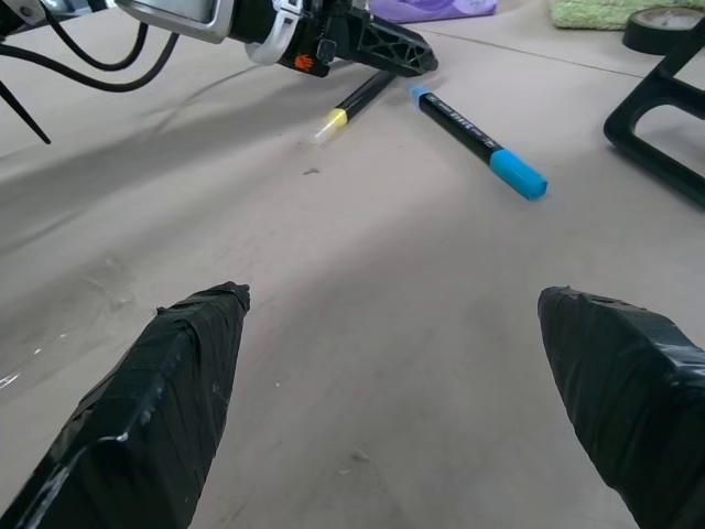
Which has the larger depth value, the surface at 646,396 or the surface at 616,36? surface at 616,36
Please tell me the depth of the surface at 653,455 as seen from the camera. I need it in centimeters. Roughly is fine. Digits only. 6
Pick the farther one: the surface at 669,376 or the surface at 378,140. surface at 378,140
